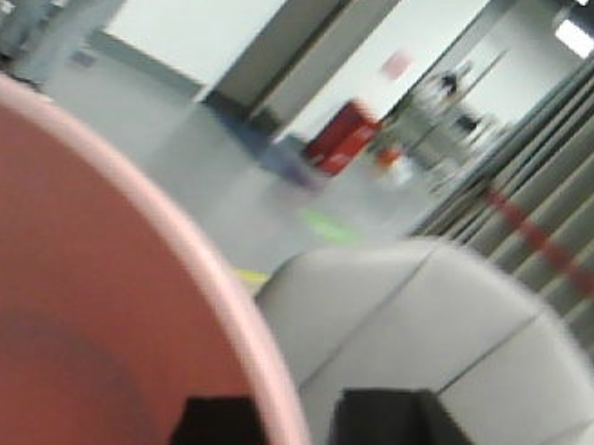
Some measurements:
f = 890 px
When you look at this photo, can you tell me which of the two, the spot at (527, 391) or the spot at (392, 438), is positioned farther away from the camera that took it? Reply in plain English.
=> The spot at (527, 391), I'd say.
What's the range from the camera to the spot at (580, 404) in meters? Roughly is fine. Reply in plain English.
=> Looks like 1.10 m.
Tell me how far into the scene the spot at (296, 292) sits, measured from the camera. [meters] Roughly is fine. Reply in plain English.
=> Around 1.12 m.
Tell me how far into the scene the spot at (500, 411) sits, measured from the camera. [meters] Roughly is fine. Reply in plain English.
=> It's about 1.11 m away.
Would you say the spot at (249, 353) sits under 0.05 m away from the camera? Return a boolean.
=> False
